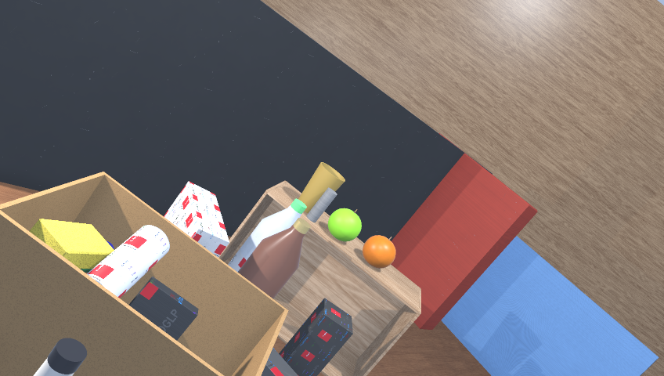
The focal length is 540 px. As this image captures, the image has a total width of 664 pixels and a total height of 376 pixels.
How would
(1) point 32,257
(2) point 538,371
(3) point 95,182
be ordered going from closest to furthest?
(1) point 32,257 → (3) point 95,182 → (2) point 538,371

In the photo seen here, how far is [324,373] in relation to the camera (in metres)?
1.261

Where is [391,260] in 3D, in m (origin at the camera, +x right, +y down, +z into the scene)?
(0.134, 0.164, 1.236)

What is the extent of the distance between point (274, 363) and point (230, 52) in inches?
25.94

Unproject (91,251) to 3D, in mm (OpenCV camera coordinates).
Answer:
(-322, 85, 728)

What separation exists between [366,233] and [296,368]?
37.17 inches

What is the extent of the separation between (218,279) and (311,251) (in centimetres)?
52.0

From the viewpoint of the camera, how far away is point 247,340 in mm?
916

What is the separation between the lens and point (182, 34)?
3.628ft

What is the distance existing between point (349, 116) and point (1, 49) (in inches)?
34.05

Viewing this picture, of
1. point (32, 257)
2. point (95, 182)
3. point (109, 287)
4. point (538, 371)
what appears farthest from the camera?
point (538, 371)

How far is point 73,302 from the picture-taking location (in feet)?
2.132

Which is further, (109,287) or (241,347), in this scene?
(241,347)

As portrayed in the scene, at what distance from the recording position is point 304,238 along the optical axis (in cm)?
140.1

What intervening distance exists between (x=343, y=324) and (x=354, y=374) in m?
0.337

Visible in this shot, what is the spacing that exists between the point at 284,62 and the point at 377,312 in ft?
2.187

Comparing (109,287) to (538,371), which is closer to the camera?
(109,287)

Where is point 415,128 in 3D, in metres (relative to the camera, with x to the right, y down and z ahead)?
(0.269, -0.191, 1.755)

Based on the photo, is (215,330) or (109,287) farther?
(215,330)

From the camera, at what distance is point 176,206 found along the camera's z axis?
3.400 ft

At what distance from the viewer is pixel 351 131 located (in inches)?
62.40

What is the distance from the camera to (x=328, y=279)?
1.405 m

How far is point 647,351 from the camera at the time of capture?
1772 mm
